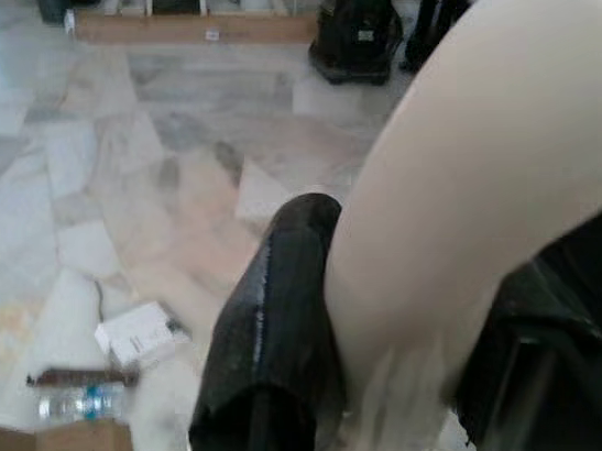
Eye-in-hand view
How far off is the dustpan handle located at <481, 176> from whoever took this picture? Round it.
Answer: Roughly 3 in from the viewpoint.
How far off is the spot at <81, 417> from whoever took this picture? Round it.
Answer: Roughly 31 in from the viewpoint.
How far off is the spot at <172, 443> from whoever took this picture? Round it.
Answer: Roughly 31 in from the viewpoint.
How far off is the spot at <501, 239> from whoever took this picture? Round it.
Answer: Roughly 3 in from the viewpoint.
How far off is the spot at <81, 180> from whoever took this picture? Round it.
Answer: Roughly 47 in from the viewpoint.
